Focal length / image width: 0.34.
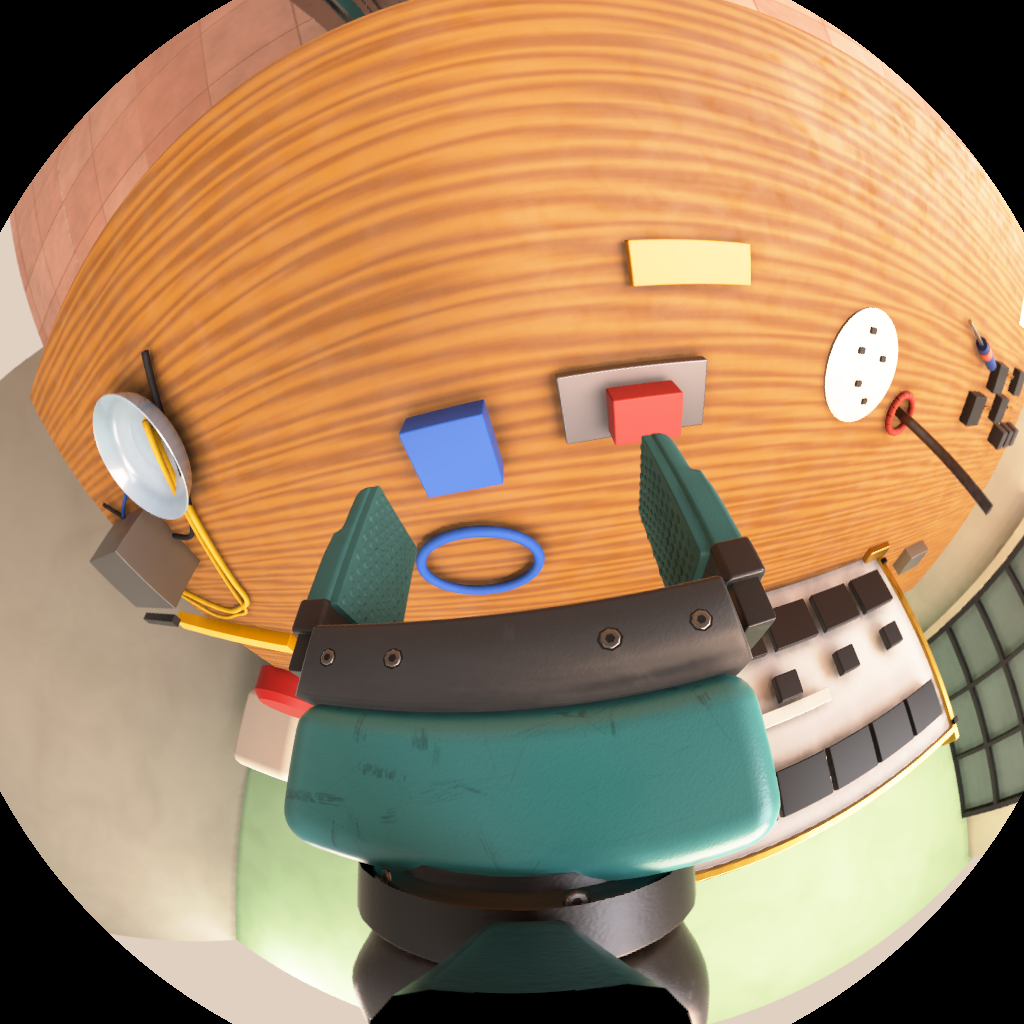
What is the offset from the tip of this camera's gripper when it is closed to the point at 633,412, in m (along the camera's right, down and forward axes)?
(0.110, -0.086, 0.169)

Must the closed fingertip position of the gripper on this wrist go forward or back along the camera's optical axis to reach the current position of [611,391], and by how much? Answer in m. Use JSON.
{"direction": "forward", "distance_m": 0.175}

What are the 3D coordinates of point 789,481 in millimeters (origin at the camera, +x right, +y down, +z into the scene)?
(431, -47, 426)

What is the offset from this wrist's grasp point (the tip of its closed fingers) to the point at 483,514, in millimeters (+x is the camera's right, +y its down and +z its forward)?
(-39, 8, 335)

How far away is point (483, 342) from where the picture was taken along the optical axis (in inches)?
12.11

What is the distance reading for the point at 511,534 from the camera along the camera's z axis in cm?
46.5

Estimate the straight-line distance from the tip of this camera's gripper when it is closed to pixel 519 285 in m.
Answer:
0.240

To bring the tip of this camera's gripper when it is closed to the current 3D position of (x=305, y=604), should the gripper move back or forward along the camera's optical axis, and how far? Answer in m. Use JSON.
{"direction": "back", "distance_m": 0.044}

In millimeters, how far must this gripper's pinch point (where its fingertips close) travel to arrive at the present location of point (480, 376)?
242

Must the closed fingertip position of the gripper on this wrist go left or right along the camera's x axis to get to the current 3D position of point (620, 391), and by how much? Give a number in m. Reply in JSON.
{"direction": "right", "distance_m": 0.100}

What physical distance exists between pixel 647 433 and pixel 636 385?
0.156 feet

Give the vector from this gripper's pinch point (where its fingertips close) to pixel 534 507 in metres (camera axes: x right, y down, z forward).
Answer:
(0.028, -0.001, 0.328)

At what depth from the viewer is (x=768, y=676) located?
0.521m

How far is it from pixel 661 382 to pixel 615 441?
0.248ft

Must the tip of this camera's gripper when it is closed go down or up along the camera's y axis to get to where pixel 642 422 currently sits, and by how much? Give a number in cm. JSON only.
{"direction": "up", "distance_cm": 7.9}

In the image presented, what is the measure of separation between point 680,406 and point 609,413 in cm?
7.0

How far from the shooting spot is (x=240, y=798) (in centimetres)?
119.6

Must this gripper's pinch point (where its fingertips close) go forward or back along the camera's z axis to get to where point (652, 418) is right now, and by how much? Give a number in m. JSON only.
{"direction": "forward", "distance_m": 0.173}

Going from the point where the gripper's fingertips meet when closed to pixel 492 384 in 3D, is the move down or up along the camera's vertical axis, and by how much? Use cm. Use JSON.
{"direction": "up", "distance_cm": 12.4}

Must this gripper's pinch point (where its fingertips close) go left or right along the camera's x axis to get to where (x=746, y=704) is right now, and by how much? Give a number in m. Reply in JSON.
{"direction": "right", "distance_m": 0.038}
